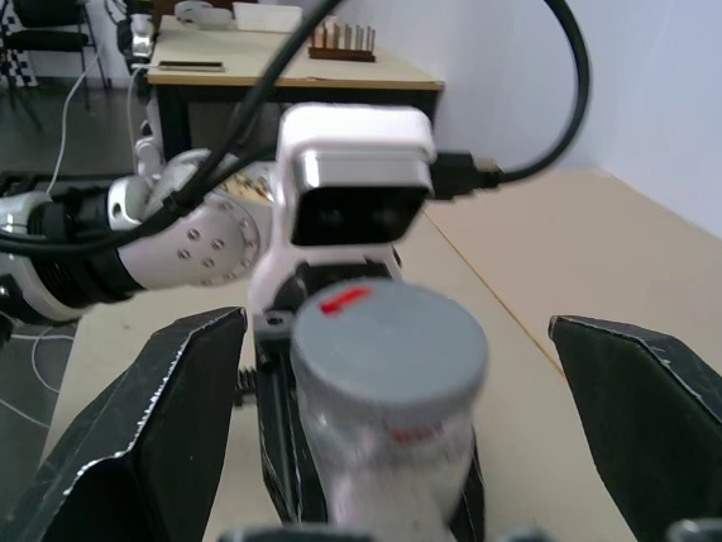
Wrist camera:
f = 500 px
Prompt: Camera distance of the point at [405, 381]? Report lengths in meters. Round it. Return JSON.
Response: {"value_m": 0.10}

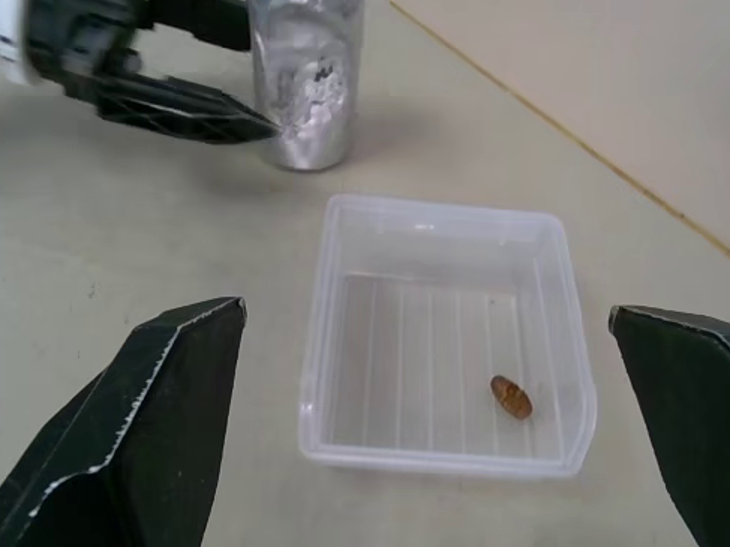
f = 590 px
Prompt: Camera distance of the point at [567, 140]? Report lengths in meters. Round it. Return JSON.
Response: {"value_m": 0.35}

